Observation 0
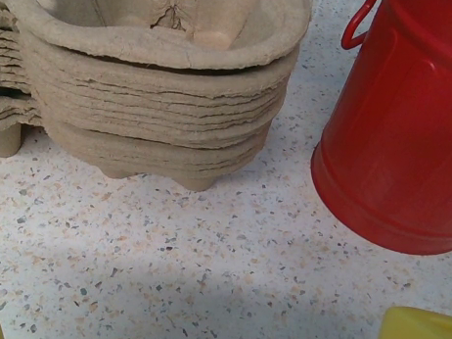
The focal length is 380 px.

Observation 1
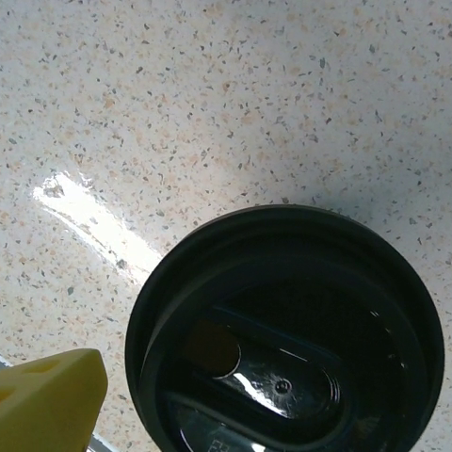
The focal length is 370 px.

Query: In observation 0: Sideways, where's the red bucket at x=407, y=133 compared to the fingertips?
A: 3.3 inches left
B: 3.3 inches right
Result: B
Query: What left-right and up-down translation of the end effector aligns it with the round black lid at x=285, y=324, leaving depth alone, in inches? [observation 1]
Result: 0.0 inches left, then 0.5 inches up
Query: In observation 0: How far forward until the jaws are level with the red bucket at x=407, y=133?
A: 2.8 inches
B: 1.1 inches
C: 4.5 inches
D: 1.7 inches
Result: A
